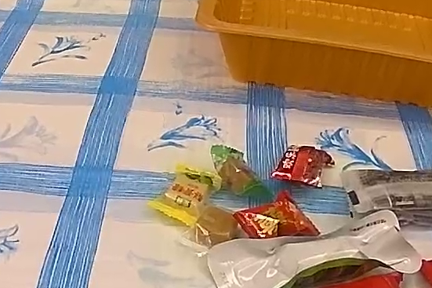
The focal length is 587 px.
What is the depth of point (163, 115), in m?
0.42
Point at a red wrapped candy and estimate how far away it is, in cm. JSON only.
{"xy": [278, 218], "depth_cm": 33.7}
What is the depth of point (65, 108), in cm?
41.5
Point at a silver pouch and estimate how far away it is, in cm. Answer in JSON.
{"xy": [309, 262], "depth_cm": 30.9}
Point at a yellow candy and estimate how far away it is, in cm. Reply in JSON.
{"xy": [184, 194], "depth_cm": 35.0}
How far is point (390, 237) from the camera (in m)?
0.33
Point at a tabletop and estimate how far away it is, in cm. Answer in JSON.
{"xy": [89, 225], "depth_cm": 34.0}
